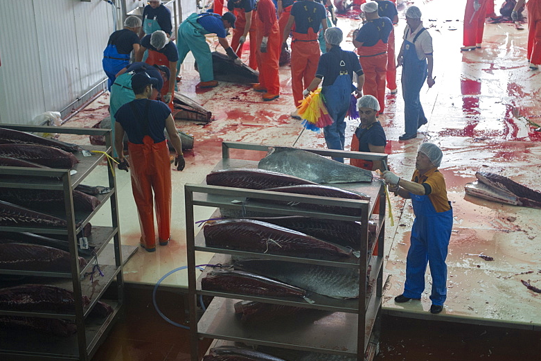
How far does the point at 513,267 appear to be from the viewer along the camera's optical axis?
6.43 m

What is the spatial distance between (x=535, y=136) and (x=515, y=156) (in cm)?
90

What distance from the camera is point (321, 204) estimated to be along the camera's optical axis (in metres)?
4.35

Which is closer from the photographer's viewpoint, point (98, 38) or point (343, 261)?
point (343, 261)

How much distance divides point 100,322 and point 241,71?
7.13m

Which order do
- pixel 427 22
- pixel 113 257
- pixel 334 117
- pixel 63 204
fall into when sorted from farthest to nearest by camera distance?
pixel 427 22 > pixel 334 117 > pixel 113 257 > pixel 63 204

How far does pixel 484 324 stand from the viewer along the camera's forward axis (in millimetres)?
5715

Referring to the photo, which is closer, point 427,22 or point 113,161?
point 113,161

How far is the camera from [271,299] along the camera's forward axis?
15.5ft

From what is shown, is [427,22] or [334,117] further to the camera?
[427,22]

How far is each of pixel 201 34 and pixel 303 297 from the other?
7665 mm

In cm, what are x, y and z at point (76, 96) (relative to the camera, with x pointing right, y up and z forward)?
(-312, 135, 1100)

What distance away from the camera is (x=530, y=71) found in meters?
12.6

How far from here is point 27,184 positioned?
502 centimetres

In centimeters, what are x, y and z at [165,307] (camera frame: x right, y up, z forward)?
(-98, -118, 635)

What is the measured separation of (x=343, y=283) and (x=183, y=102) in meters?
6.38

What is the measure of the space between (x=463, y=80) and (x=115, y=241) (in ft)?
27.2

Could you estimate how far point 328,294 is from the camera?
15.5ft

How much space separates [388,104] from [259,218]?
6817 mm

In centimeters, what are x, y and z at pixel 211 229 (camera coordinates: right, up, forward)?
(-41, -34, 475)

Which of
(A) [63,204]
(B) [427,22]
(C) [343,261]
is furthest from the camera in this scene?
(B) [427,22]

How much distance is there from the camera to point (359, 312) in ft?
15.2

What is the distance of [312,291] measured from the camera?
4768mm
